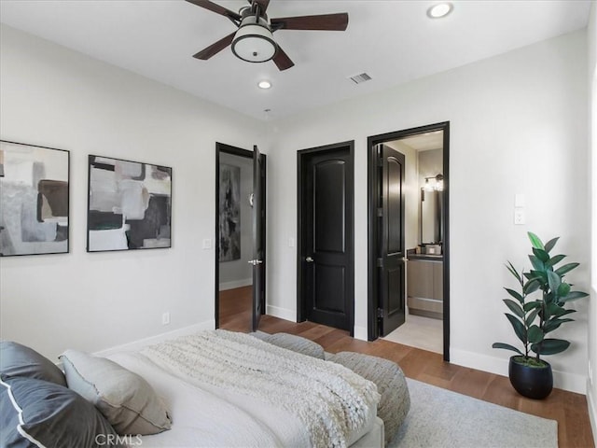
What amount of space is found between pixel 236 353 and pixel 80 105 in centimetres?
269

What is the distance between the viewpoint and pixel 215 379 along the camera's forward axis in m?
1.53

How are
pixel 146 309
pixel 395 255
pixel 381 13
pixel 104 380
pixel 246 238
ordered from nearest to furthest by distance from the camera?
pixel 104 380 < pixel 381 13 < pixel 146 309 < pixel 395 255 < pixel 246 238

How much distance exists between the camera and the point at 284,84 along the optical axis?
3.55 meters

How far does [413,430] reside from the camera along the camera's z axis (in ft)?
6.81

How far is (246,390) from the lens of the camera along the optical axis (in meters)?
1.42

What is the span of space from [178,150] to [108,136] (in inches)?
29.3

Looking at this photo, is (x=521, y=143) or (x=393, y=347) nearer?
(x=521, y=143)

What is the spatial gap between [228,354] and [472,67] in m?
3.30

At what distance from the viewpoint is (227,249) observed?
21.8 feet

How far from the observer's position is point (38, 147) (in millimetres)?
2639

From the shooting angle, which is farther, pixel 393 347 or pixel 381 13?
pixel 393 347

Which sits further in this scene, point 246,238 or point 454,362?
point 246,238

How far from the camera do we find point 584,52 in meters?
2.54

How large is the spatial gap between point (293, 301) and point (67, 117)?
3.29 metres

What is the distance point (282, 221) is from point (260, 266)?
0.75 metres

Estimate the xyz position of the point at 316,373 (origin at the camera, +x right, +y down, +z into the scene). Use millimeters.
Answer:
(90, 745, 1589)

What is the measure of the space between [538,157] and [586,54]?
0.83 metres

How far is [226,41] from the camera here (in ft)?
7.41

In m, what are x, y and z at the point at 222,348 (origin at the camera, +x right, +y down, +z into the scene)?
(-0.45, 0.74, 1.90)

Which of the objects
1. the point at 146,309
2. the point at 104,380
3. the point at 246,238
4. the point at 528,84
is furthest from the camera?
the point at 246,238

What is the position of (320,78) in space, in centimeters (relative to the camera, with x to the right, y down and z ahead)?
(23, -155, 341)

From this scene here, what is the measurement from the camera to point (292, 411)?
50.6 inches
